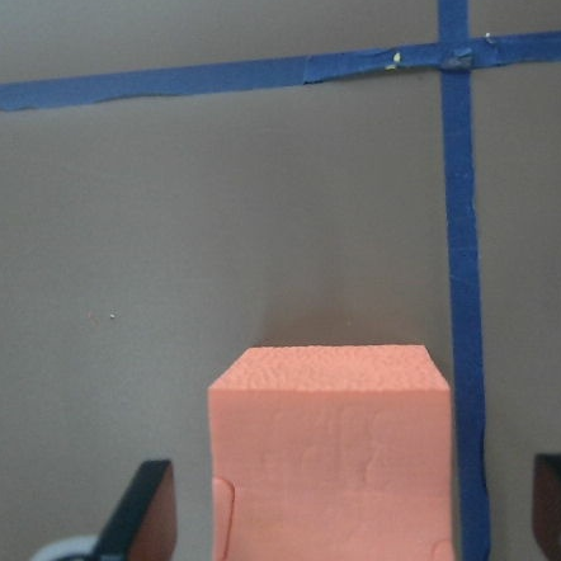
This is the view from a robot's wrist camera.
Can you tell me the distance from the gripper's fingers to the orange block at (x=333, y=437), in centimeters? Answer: 2.5 centimeters
